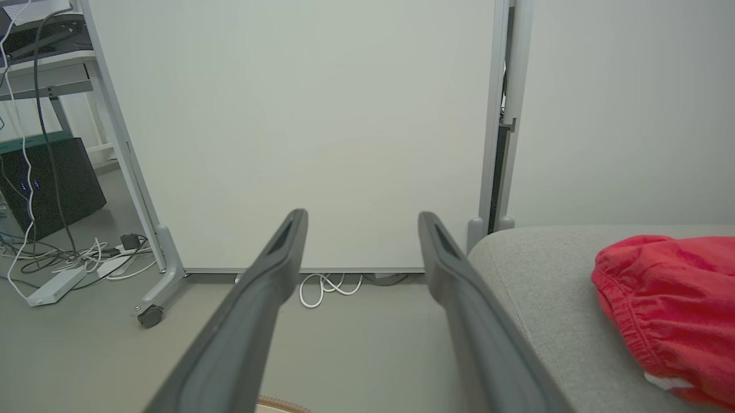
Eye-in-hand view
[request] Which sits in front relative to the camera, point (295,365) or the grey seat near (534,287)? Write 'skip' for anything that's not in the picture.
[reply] grey seat near (534,287)
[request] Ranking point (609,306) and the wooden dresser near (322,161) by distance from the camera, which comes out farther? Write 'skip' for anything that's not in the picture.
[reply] skip
